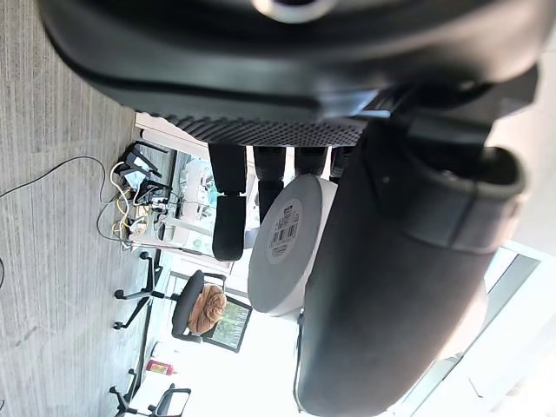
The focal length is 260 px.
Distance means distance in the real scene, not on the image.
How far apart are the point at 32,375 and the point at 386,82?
6.176ft

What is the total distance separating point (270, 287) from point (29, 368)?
69.26 inches

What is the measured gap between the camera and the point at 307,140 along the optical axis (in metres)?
0.092

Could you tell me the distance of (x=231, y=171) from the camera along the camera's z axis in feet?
0.438

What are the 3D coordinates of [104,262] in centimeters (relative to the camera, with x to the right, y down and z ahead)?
(-111.5, 24.7, 154.6)

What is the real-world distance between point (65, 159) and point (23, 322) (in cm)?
72.6

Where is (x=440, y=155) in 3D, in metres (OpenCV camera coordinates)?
(0.026, -0.011, 0.044)

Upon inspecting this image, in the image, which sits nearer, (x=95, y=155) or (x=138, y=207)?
(x=95, y=155)

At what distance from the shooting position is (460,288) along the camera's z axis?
49 millimetres

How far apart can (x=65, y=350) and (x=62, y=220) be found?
81.6 centimetres

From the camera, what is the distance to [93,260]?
142.9 cm

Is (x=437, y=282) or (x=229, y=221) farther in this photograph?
(x=229, y=221)

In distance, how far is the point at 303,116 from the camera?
0.050 m

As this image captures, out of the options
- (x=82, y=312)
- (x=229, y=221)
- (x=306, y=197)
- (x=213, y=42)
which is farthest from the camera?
(x=82, y=312)

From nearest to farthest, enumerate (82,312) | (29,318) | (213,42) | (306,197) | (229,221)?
1. (213,42)
2. (306,197)
3. (229,221)
4. (29,318)
5. (82,312)

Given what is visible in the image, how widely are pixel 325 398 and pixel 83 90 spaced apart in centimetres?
139.3

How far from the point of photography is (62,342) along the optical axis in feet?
4.493

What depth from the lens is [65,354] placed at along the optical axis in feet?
4.671

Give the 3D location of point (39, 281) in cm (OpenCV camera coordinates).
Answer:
(-109.1, 25.9, 110.7)

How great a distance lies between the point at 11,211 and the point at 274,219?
4.071ft

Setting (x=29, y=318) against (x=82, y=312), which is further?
(x=82, y=312)

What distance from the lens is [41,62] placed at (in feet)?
2.700

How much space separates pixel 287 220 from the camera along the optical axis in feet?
0.373
